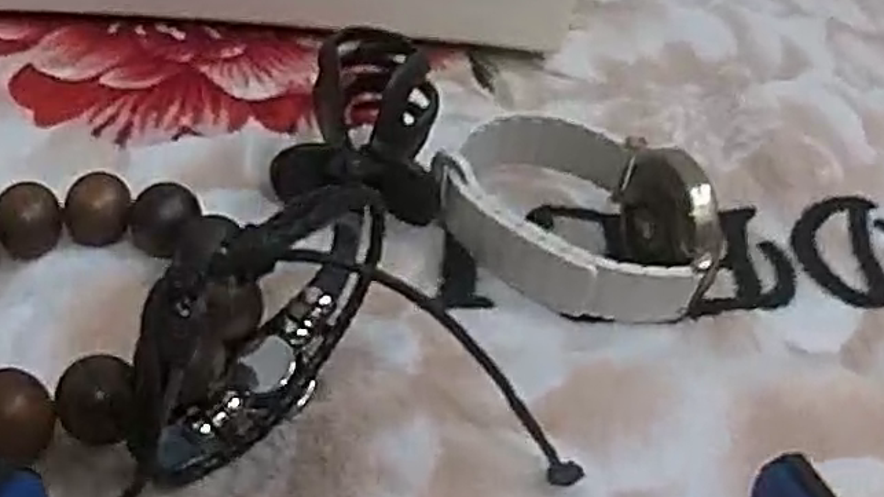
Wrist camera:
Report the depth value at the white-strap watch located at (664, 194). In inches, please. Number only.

8.8

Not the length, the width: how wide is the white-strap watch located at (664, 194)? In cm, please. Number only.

7.8

